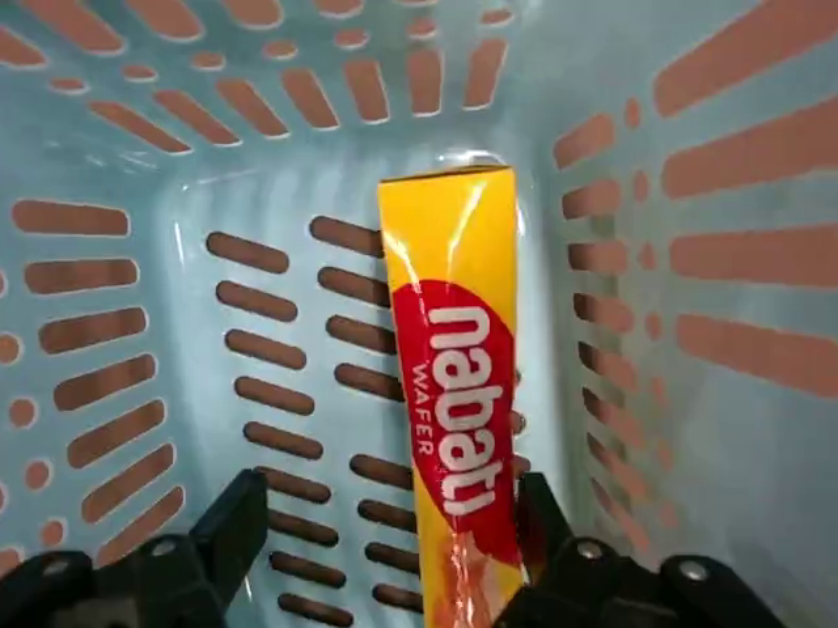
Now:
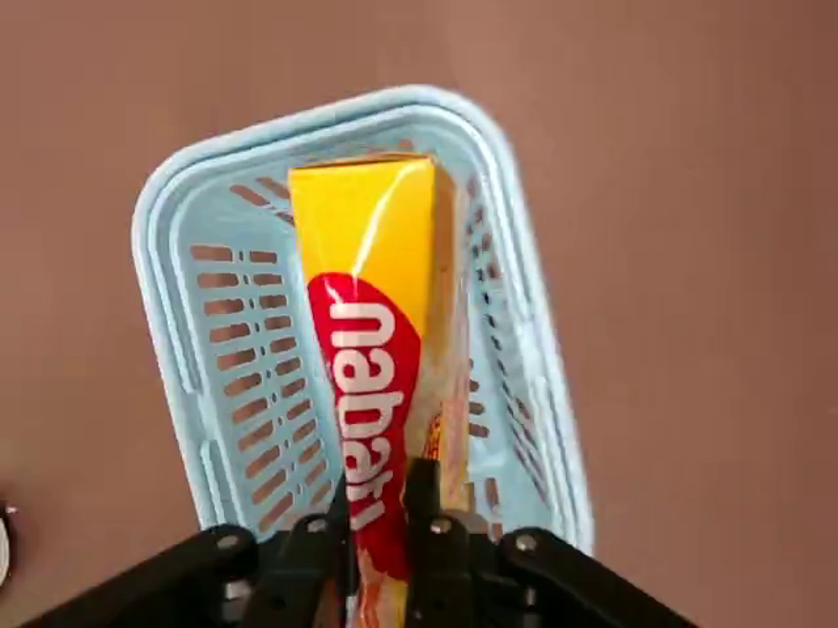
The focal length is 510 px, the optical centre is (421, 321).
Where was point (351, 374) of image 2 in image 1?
moved
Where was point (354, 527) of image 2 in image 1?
on the gripper
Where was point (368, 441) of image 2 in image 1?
moved
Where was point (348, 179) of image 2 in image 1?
moved
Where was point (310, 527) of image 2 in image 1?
on the gripper
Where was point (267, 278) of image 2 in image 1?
[87, 270]
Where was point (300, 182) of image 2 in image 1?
moved
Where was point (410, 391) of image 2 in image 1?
moved
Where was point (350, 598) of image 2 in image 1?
on the gripper
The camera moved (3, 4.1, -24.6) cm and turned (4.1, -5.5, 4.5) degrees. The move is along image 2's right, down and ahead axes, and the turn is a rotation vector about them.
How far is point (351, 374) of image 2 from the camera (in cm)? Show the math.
Same point in image 1: it moved, so can't triangulate
Depth: about 10.8 cm
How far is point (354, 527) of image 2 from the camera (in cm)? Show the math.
Same point in image 1: it moves with the camera, so can't triangulate
Depth: about 11.8 cm
